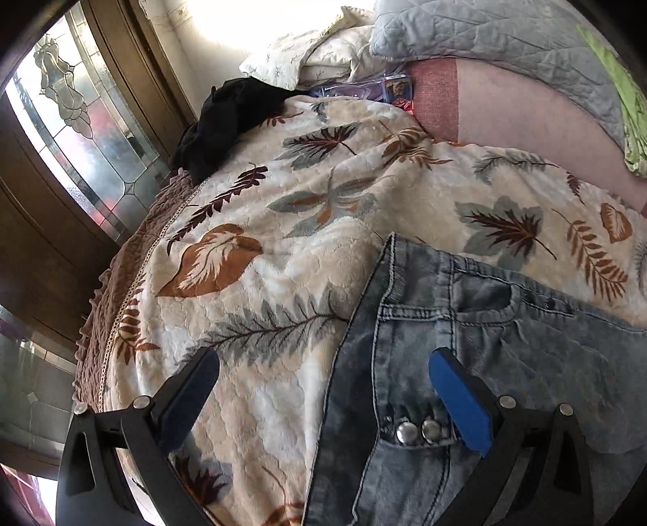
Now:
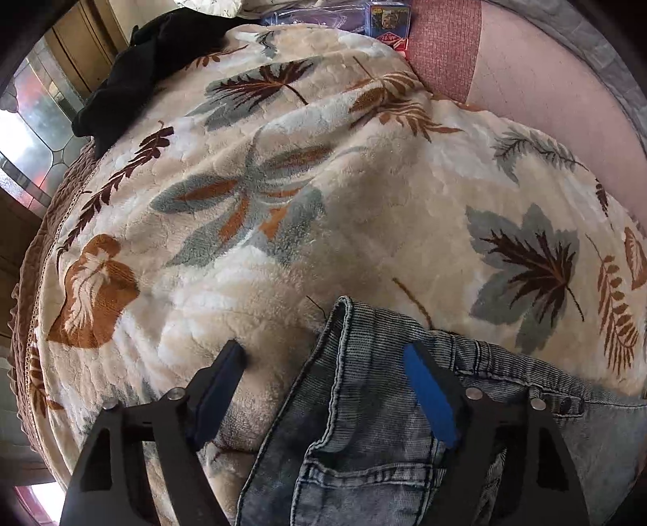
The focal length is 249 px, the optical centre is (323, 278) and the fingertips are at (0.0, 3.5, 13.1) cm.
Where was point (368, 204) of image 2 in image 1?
[398, 202]
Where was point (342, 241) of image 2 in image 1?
[387, 215]
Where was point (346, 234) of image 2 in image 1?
[389, 213]
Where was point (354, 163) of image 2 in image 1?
[388, 182]
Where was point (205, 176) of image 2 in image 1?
[304, 192]
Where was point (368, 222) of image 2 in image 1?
[399, 210]
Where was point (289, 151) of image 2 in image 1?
[351, 180]
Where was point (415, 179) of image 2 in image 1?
[422, 190]
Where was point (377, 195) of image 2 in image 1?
[402, 198]
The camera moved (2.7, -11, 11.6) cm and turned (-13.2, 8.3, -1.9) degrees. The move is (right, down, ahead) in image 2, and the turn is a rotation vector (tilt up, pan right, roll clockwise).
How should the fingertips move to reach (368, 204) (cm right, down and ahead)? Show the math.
Same point in image 1: (398, 202)
Lens distortion: too large to triangulate
Depth by eye ≈ 15.7 cm
Right of the camera ≈ 3.0 cm
Down from the camera ≈ -4.9 cm
From the fingertips = (right, down, depth) - fingertips = (3.0, -4.9, 15.7) - (0.0, 3.5, 13.1) = (3.0, -8.4, 2.6) cm
Is that point where the fingertips would close? no
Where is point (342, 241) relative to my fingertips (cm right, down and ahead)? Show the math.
Same point in image 1: (387, 215)
Lens distortion: small
With the camera's turn undone = (387, 215) rotated by (13.2, -8.3, 1.9) degrees = (357, 154)
Parallax in y = 154 - 241 = -87 px
Pixels from centre = 154 - 278 = -124 px
Depth = (focal length · move down - pixels from centre · move ahead) / parallax = (249 · (-11) - (-124) · 11.6) / (-87) = (-2739 - (-1438.4)) / (-87) = -1300.6 / (-87) = 14.9 cm
Right of the camera = (x - centre x) · depth / focal length = (342 - 323) · 14.9 / 249 = 1.1 cm
Down from the camera = (y - centre y) · depth / focal length = (241 - 278) · 14.9 / 249 = -2.2 cm
From the fingertips = (right, down, depth) - fingertips = (1.1, -2.2, 14.9) - (0.0, 3.5, 13.1) = (1.1, -5.7, 1.8) cm
Is that point where the fingertips would close? no
